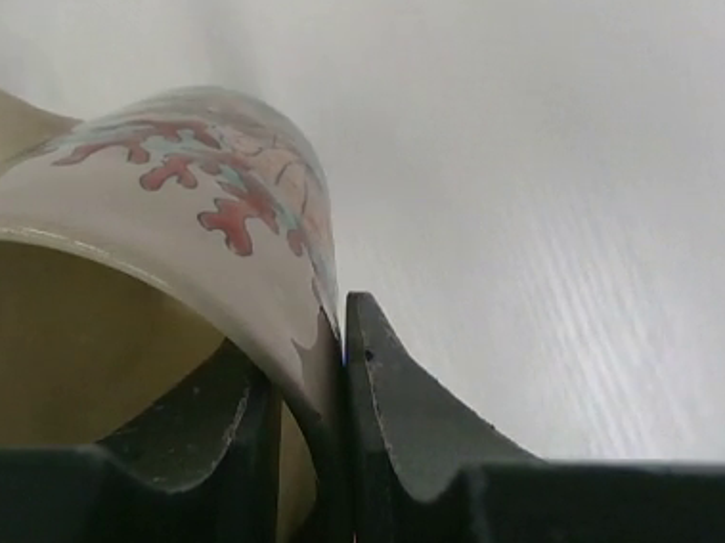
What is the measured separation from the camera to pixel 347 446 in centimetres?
11.0

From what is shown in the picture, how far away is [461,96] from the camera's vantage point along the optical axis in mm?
330

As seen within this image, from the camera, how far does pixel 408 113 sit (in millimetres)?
331

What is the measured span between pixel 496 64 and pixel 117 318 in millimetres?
223

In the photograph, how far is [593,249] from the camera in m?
0.320

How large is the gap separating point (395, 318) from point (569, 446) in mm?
88

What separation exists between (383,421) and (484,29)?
280 mm

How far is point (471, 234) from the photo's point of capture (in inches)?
12.79

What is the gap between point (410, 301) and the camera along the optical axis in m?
0.325

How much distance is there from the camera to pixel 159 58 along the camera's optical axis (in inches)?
13.51

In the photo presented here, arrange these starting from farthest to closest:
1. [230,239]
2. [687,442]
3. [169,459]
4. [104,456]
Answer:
[687,442], [230,239], [169,459], [104,456]

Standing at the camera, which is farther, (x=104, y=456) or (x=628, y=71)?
(x=628, y=71)

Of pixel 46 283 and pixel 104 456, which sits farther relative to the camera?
pixel 46 283

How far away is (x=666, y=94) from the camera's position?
0.323m

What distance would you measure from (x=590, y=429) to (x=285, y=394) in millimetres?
241

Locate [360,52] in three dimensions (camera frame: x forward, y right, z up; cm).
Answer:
(33.5, -0.1, 10.0)

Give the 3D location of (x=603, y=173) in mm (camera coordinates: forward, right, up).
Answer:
(322, 103, 43)

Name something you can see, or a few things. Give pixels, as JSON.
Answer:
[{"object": "mug wall", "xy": [339, 371]}]
